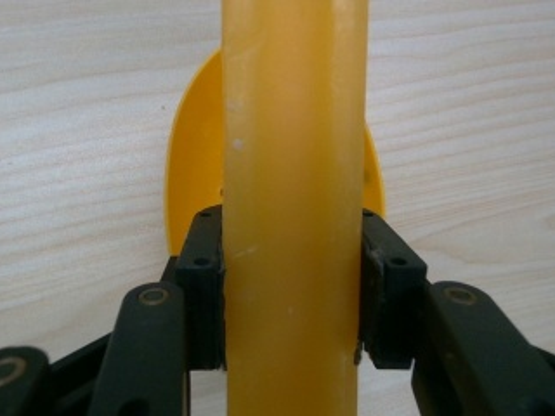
> does pixel (243,158) sit further than 10 centimetres away from the lens
nope
> am i right that pixel (68,80) is further from camera than pixel (398,259)
yep
> between pixel (424,368) and pixel (420,49) which is further from camera
Use a full sentence.
Measured from the camera, the farther of pixel (424,368) and pixel (420,49) is pixel (420,49).
> Estimate the true distance between pixel (398,259) and pixel (243,158). A rough figure will do. Use a full sentence.
The distance separating pixel (398,259) and pixel (243,158) is roughly 4 centimetres.
> Can you tell how far pixel (264,236) is from the camera? A rough figure will do. Use a full sentence.
Pixel (264,236) lies at roughly 8 centimetres from the camera.
> dist pixel (424,368) to pixel (420,49)? A rough figure will do. Use a full sentence.
The direct distance between pixel (424,368) and pixel (420,49) works out to 19 centimetres.
> Depth of pixel (44,333) from the viewer? A rough figure will do. Use a full sentence.
Along the camera's viewing axis, pixel (44,333) is 16 centimetres out.
